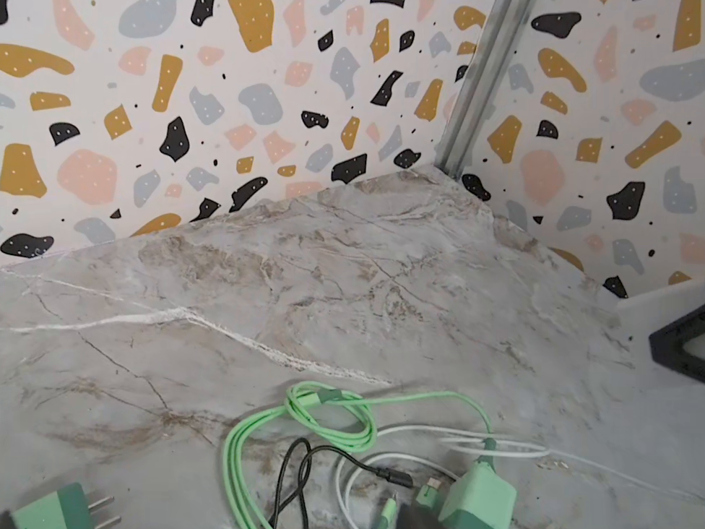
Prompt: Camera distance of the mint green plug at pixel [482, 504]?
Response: 0.310m or so.

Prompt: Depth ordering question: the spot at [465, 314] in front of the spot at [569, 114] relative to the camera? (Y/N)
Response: Y

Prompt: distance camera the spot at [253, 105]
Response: Around 0.497m.

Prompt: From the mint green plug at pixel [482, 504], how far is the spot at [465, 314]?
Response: I get 0.209m.

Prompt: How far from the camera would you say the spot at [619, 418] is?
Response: Around 0.456m.

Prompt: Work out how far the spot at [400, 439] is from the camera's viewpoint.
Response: Estimated at 0.379m.

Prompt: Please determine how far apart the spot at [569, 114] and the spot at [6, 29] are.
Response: About 0.598m.

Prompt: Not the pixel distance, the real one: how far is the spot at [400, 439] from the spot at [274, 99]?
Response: It's about 0.332m.

